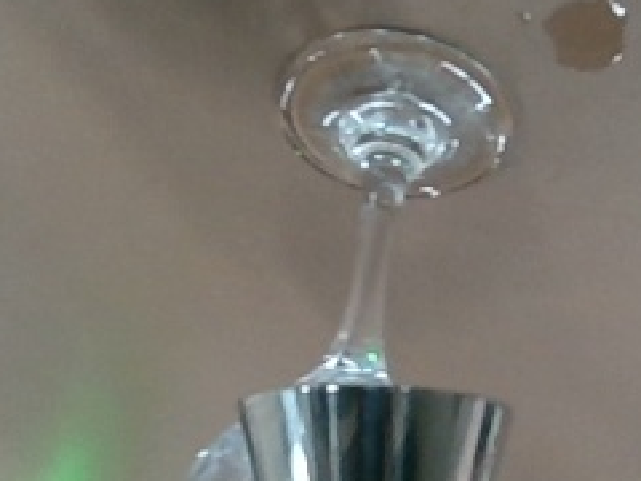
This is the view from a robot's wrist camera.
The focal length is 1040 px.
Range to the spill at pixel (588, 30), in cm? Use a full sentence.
From the lens, the spill at pixel (588, 30) is about 27.0 cm away.
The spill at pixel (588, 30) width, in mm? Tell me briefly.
In reality, the spill at pixel (588, 30) is 19 mm wide.
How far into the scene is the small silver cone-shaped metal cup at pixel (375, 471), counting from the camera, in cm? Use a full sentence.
Seen from the camera, the small silver cone-shaped metal cup at pixel (375, 471) lies at a depth of 13.7 cm.
